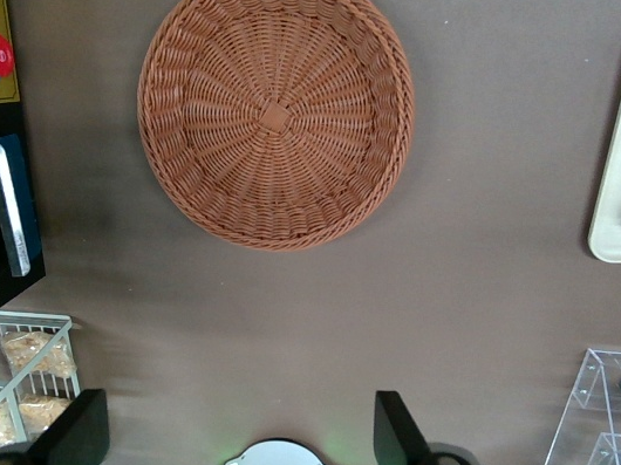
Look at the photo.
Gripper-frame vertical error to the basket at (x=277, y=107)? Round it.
up by 0.15 m

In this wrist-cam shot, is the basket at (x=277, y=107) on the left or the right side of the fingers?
right

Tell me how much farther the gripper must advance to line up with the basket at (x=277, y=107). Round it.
0.37 m

